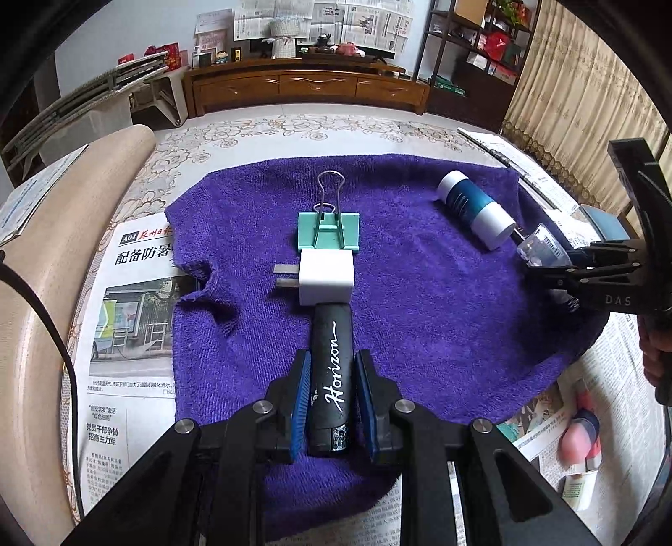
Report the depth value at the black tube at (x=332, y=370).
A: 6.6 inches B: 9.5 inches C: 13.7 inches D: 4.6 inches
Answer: D
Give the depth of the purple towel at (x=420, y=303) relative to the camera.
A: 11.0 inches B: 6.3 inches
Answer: B
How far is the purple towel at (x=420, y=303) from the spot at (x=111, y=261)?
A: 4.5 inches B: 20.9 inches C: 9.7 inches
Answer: C
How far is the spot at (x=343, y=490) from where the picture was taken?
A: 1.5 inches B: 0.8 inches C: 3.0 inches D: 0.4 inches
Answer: C
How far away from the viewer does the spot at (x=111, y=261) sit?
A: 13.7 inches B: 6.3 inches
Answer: B
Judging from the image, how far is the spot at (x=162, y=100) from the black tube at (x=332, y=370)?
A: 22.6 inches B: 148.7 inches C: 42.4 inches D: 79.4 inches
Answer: D
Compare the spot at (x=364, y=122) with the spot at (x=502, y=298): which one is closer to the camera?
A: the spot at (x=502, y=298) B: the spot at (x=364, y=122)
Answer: A
